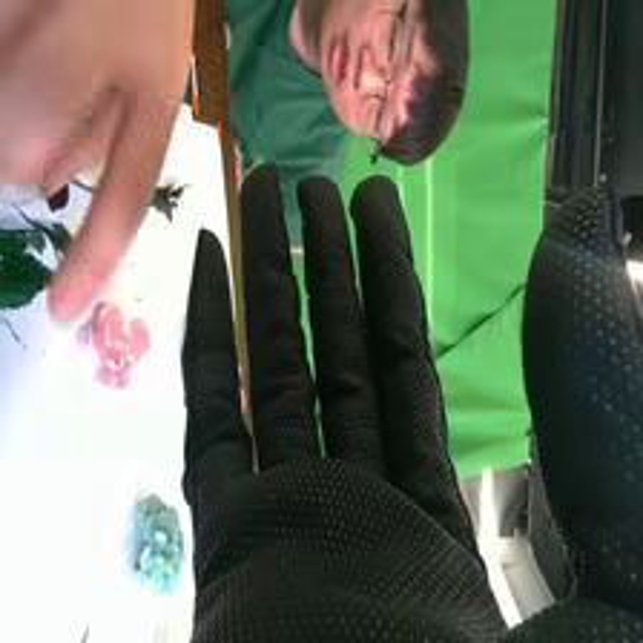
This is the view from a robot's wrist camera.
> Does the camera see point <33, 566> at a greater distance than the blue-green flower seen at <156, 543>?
no
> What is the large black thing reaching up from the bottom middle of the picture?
It is a hand with long fingers covered in black, dotted glove-like fabric.
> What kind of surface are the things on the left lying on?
a bright white tabletop
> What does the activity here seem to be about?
handling or arranging flowers
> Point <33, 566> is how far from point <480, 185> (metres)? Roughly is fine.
about 1.5 m
